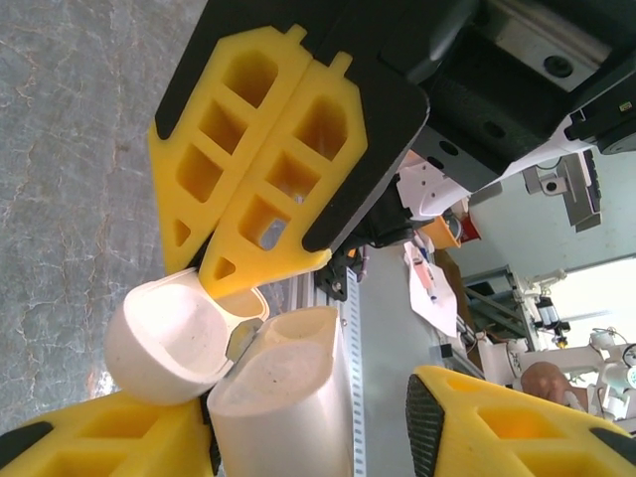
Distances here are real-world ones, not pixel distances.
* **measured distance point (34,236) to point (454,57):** 0.258 m
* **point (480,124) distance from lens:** 0.104 m
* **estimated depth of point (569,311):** 3.565 m
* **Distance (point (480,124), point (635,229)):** 4.009 m
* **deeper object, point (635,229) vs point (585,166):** Point (635,229)
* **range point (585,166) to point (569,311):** 3.495 m
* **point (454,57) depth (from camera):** 0.095 m
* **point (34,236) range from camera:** 0.241 m
